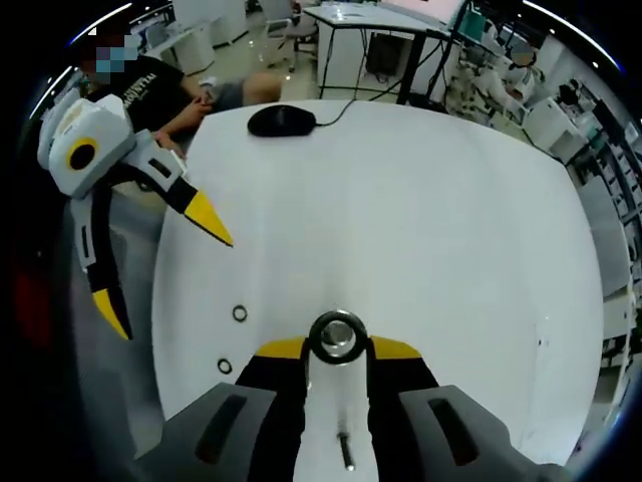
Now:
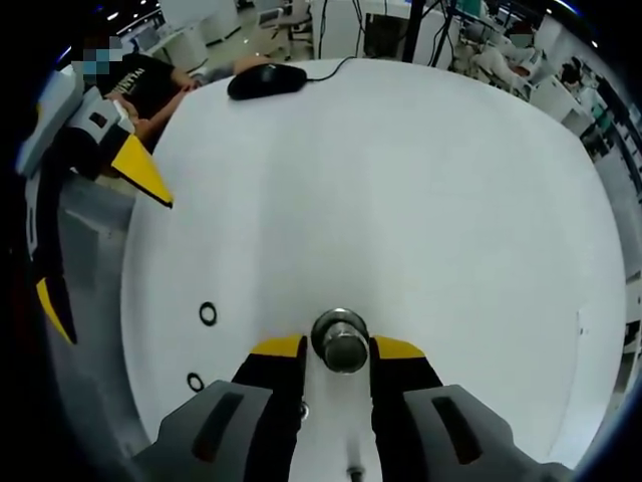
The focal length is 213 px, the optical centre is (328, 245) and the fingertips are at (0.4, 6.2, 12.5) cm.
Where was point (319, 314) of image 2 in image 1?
[320, 314]
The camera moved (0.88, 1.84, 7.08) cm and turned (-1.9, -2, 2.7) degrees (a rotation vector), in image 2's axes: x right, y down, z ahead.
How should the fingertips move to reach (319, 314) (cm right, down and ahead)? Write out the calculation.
In image 1: (320, 314)
Lens distortion: small
Corrected for the turn = (320, 314) rotated by (1.9, 2, -2.7) degrees = (331, 306)
Shift in x = 331 - 319 = 12 px
Pixels from centre = 331 - 328 = 3 px
Depth = (focal length * move right - pixels from centre * move ahead) / shift = (213 * 0.88 - 3 * 7.08) / 12 = (187.44 - 21.24) / 12 = 166.2 / 12 = 13.8 cm
Right of the camera ~ -0.6 cm
Down from the camera ~ 4.7 cm
Offset = (right, down, depth) - fingertips = (-0.6, 4.7, 13.8) - (0.4, 6.2, 12.5) = (-1.0, -1.5, 1.3) cm
Between the fingers? maybe
